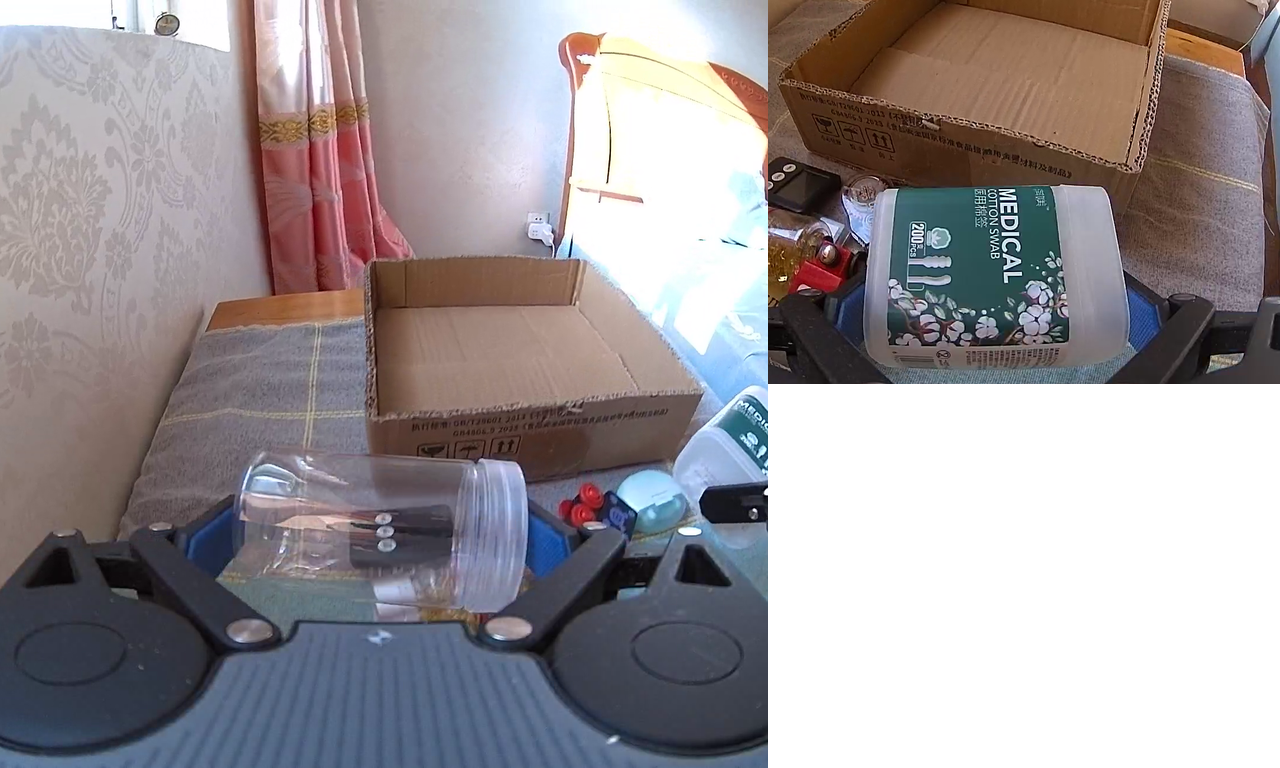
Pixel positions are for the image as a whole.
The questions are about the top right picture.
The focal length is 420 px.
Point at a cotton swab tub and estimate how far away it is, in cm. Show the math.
Location: (994, 274)
Edge pixels: (867, 280), (1122, 274)
Apparent size = √((1122 - 867)² + (280 - 274)²) = 255 px
Actual size ≈ 7.2 cm
Depth = focal length · actual size / apparent size = 420 · 7.2 / 255 = 11.9 cm
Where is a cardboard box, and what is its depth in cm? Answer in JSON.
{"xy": [991, 105], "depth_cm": 33.5}
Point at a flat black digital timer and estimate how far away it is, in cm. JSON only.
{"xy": [791, 187], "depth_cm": 28.6}
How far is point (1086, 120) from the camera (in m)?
0.326
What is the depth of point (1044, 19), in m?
0.428
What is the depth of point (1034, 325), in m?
0.107
